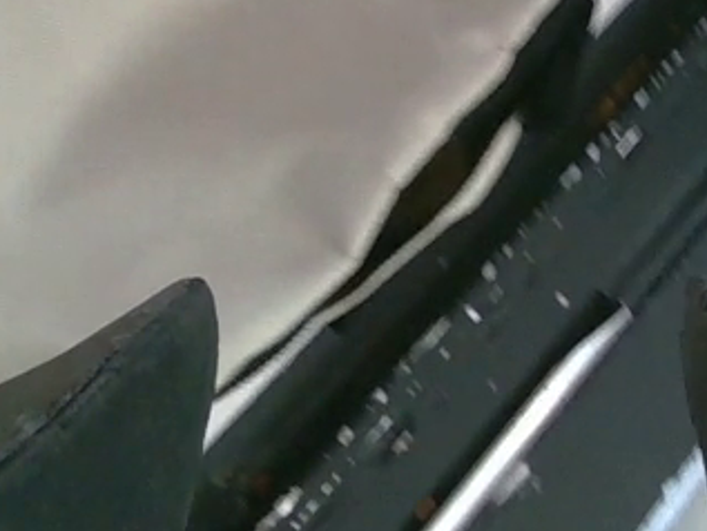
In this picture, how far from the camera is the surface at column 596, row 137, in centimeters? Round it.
38 centimeters
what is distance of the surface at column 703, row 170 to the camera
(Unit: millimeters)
395 millimeters
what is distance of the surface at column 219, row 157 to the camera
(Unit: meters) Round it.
0.22 meters
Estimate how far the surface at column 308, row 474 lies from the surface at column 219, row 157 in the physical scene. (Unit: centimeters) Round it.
16 centimeters
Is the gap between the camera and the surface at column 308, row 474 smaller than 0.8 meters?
yep
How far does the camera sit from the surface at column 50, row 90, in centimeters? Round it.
20 centimeters
